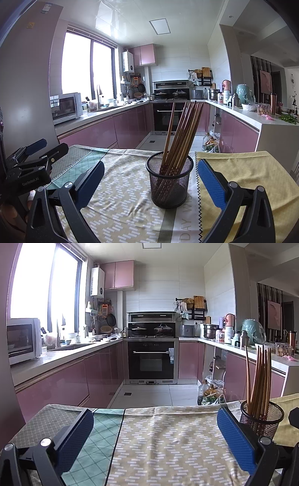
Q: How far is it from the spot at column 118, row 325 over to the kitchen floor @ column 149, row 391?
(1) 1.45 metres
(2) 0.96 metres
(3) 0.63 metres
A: 1
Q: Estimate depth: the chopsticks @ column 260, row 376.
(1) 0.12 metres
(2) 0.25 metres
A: 2
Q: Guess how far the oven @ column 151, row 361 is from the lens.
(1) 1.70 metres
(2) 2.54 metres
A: 2
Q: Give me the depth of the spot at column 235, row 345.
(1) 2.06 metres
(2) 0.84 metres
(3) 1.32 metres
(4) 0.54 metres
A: 3
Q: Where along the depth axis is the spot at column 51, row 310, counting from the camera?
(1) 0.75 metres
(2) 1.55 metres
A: 2
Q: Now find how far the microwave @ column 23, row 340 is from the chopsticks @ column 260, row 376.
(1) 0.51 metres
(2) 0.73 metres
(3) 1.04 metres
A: 3
